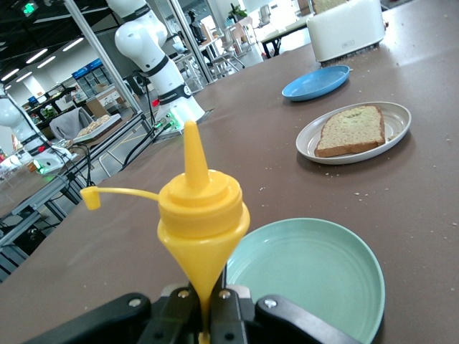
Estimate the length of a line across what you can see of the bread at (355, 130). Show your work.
True size: about 10.8 cm
Edge pixels: (321, 135), (384, 126)
Size in the image = sqrt((384 - 321)^2 + (135 - 126)^2) = 64 px
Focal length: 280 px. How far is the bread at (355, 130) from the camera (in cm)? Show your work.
Depth = focal length * true size / size in the image = 280 * 10.8 / 64 = 47.2 cm
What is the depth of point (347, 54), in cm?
94.9
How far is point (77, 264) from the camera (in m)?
0.57
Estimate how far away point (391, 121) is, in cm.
49.1
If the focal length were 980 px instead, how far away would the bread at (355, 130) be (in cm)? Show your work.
Depth = focal length * true size / size in the image = 980 * 10.8 / 64 = 165.4 cm
